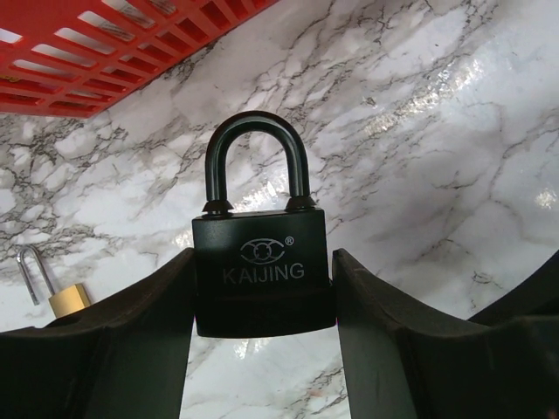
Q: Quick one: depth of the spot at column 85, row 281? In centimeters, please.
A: approx. 29.9 centimeters
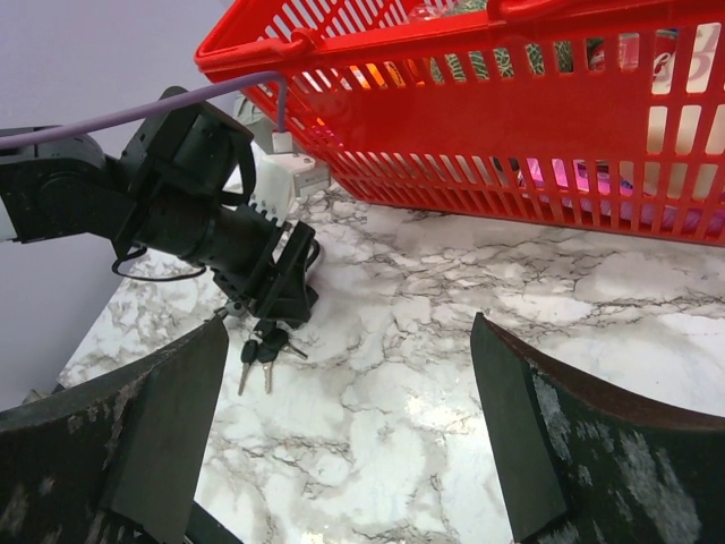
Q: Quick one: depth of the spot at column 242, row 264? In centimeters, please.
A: approx. 40.5 centimeters
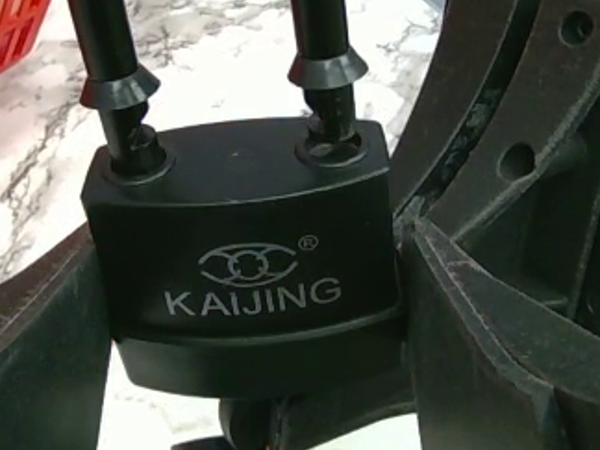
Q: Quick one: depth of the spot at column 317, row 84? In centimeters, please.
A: approx. 11.1 centimeters
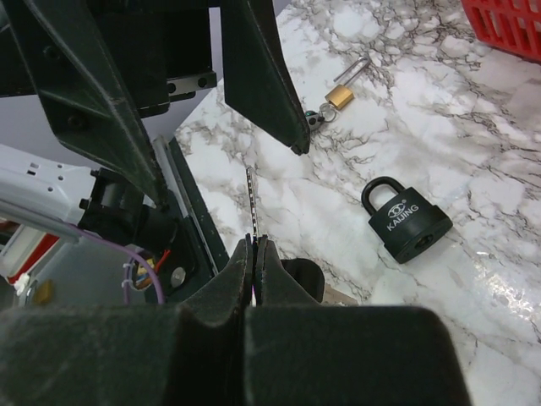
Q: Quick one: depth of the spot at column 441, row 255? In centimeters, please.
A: approx. 28.4 centimeters
